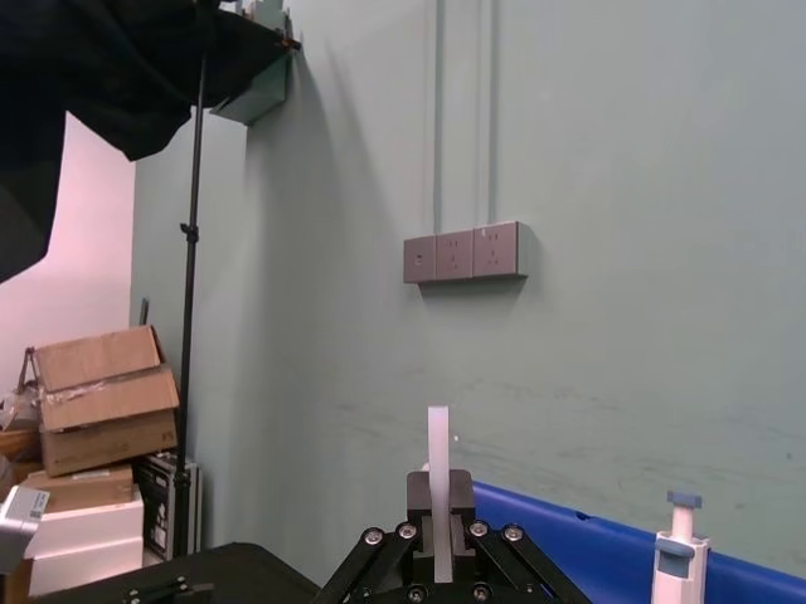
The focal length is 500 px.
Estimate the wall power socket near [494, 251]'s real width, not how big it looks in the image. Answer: Approximately 8 centimeters
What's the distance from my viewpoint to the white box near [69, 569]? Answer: Approximately 142 centimeters
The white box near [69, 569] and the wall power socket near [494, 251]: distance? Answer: Approximately 153 centimeters
